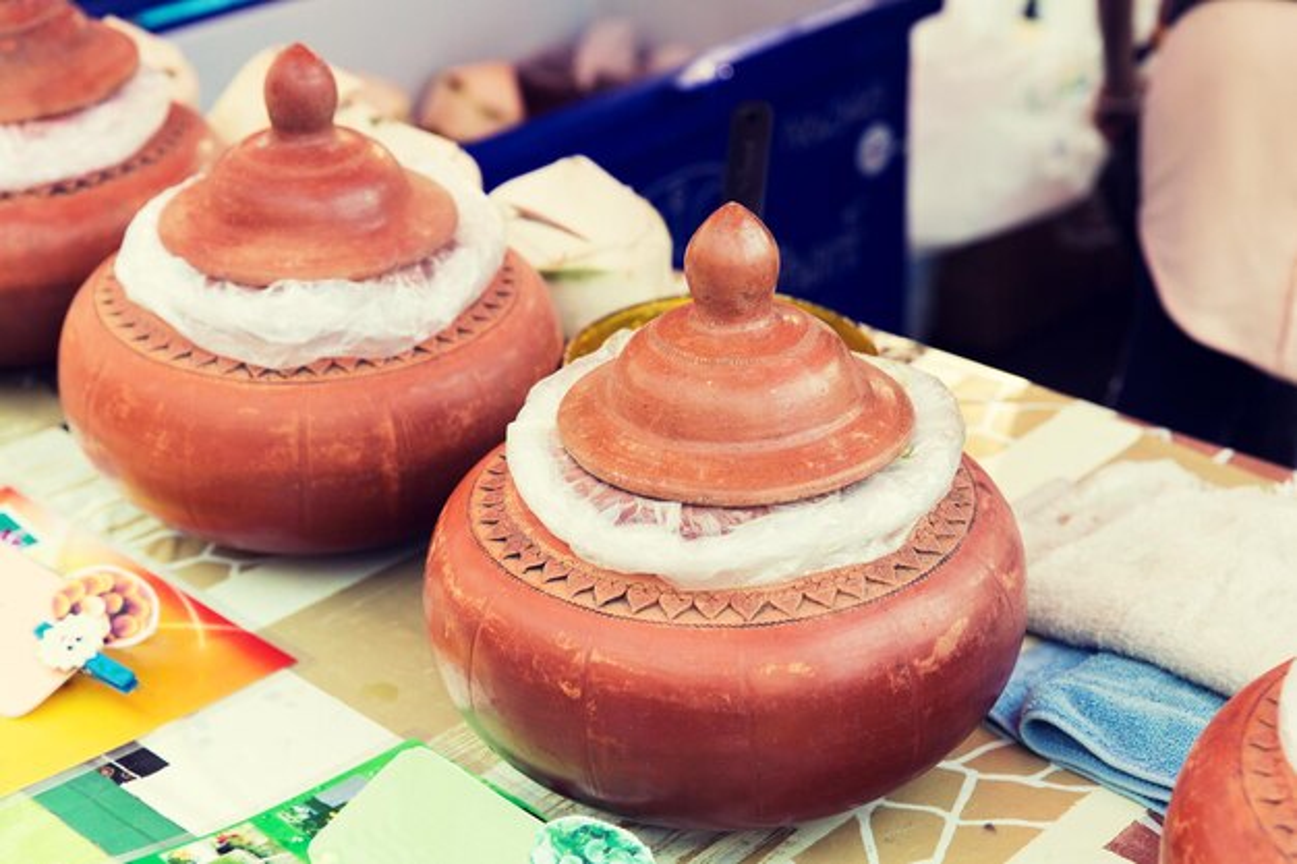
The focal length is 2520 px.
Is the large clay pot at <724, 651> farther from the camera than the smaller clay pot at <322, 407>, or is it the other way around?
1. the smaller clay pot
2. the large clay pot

1

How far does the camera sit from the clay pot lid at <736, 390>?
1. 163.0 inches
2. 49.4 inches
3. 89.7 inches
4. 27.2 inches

2

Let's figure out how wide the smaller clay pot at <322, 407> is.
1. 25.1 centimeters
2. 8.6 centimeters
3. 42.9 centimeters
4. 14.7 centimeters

1

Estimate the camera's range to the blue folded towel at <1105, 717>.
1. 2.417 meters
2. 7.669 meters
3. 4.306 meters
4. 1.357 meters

4

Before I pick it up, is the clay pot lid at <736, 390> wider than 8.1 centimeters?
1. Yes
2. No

1

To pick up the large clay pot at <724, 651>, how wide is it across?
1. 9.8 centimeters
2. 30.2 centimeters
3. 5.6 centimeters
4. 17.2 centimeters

2

